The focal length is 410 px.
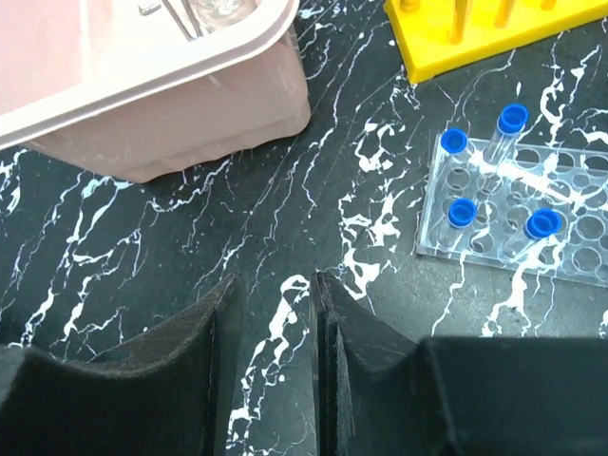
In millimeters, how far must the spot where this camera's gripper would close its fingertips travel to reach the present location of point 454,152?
124

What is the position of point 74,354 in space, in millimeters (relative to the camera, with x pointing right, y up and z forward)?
(-193, -106, 340)

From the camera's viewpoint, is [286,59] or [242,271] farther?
[242,271]

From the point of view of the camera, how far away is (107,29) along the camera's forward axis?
384 millimetres

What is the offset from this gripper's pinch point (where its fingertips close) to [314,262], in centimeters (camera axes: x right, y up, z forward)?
(1.8, -0.7, 15.7)

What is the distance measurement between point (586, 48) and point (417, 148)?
5.31 inches

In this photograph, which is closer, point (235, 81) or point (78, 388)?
point (78, 388)

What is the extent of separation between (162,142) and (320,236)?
0.425 feet

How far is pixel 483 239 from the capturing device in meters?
0.277

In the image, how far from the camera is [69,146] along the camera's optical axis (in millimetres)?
253

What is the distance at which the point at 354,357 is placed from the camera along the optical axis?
7.0 centimetres

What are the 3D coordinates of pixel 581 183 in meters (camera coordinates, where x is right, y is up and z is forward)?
(0.182, 0.029, 0.270)

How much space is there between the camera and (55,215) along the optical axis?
37.7 cm

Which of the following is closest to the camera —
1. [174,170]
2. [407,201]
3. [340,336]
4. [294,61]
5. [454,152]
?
[340,336]

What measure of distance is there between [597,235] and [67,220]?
417 mm

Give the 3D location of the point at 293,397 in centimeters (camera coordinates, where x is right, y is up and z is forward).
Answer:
(-0.8, -11.9, 28.8)

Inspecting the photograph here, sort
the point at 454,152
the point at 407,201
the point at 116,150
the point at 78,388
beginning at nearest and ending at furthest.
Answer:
the point at 78,388
the point at 454,152
the point at 116,150
the point at 407,201

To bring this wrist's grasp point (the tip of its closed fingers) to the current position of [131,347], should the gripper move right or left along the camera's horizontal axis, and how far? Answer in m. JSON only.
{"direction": "left", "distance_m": 0.023}

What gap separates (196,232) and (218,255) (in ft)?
0.095

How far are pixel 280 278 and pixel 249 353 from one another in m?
0.060

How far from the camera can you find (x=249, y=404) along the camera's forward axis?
0.967 ft

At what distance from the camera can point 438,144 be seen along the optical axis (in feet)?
0.886

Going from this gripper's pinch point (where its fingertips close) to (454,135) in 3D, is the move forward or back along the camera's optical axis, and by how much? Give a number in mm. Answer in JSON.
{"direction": "forward", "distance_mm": 66}

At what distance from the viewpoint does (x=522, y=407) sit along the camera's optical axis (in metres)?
0.032

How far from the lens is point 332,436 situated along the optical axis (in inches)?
3.92

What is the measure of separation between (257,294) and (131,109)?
0.155m

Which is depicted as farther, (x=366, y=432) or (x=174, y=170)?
(x=174, y=170)
